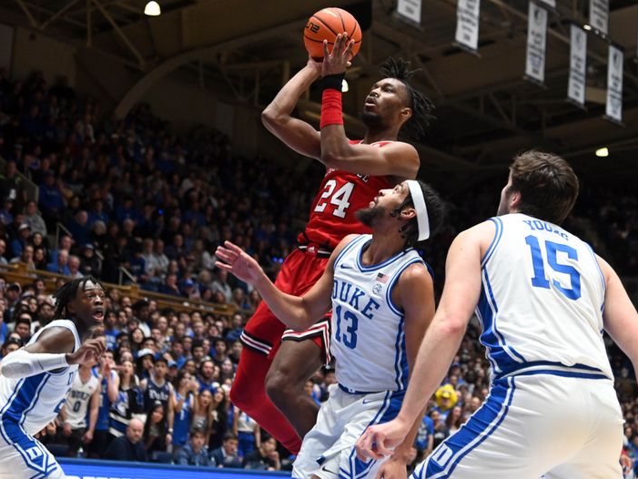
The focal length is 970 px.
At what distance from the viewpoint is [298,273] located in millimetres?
5051

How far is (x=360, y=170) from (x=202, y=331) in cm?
936

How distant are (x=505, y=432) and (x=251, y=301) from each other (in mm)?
14692

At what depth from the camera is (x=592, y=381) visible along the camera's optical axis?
10.3ft

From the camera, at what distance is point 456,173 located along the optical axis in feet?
94.4

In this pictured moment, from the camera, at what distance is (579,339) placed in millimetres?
3183

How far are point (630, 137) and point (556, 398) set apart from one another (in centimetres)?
2354

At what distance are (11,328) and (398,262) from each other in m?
7.65

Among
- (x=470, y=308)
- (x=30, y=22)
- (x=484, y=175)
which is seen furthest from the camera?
(x=484, y=175)

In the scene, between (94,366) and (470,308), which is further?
(94,366)

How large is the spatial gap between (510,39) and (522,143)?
25.0 feet

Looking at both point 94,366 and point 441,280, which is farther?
point 441,280

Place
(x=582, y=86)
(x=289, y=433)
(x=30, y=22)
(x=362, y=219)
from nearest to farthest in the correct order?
(x=362, y=219) < (x=289, y=433) < (x=582, y=86) < (x=30, y=22)

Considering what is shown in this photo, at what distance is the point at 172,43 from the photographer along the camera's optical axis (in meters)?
20.3

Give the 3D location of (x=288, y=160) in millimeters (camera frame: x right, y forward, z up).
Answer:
(-815, 25660, 2073)

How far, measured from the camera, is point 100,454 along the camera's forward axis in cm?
1029

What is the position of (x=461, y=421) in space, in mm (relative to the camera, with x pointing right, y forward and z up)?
(2137, 14566, -2716)

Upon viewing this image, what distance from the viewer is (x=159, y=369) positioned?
438 inches

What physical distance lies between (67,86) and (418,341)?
1732cm

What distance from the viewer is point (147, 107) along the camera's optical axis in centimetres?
2171

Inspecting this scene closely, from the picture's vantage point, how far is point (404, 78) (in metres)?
5.49

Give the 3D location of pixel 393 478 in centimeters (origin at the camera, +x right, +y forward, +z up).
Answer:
(27, 348, -85)

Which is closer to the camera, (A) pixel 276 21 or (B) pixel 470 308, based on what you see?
(B) pixel 470 308
